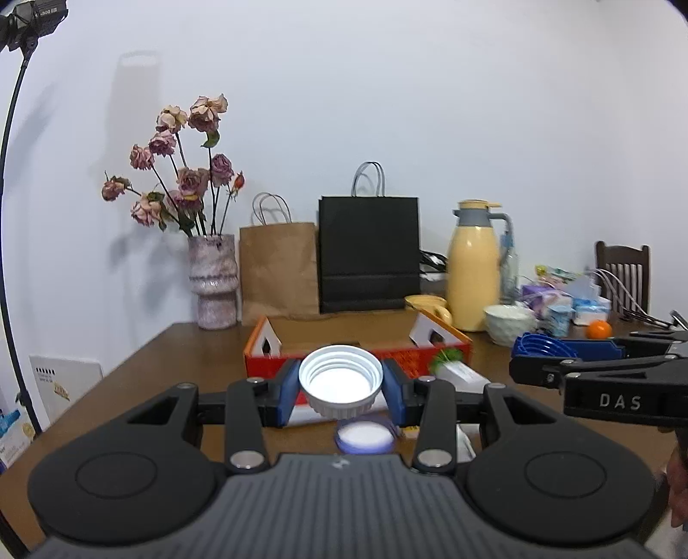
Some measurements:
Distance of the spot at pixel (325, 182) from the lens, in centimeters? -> 85.6 centimeters.
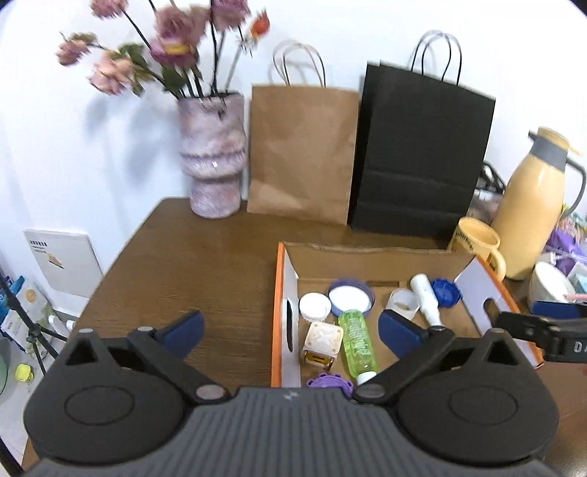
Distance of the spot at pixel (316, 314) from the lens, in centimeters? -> 34.0 centimeters.
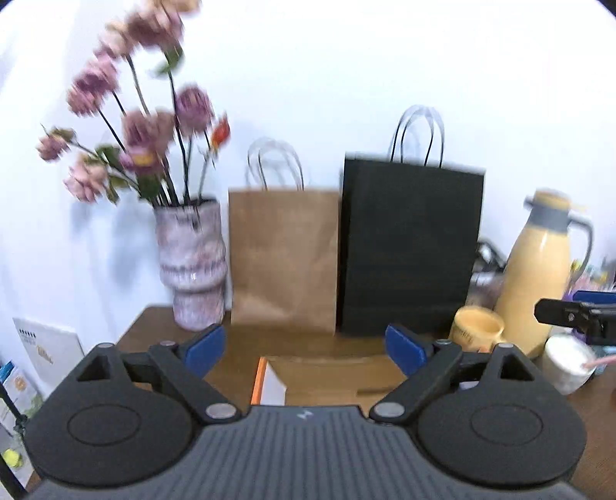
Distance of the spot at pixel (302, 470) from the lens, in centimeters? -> 3.9 centimeters.
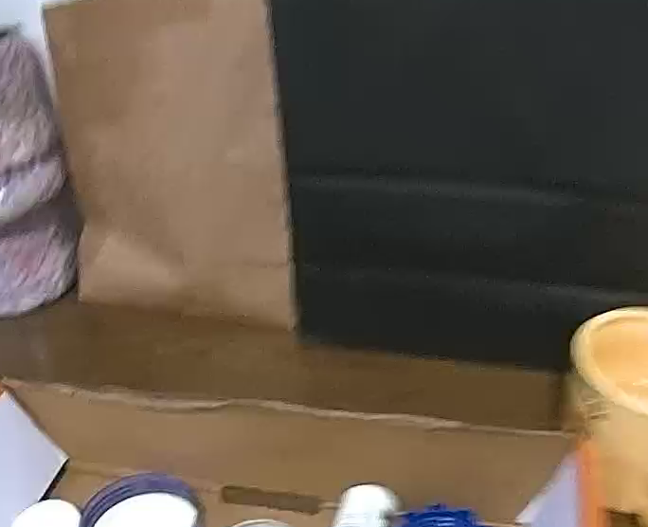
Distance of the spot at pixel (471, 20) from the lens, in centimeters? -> 38.2 centimeters.
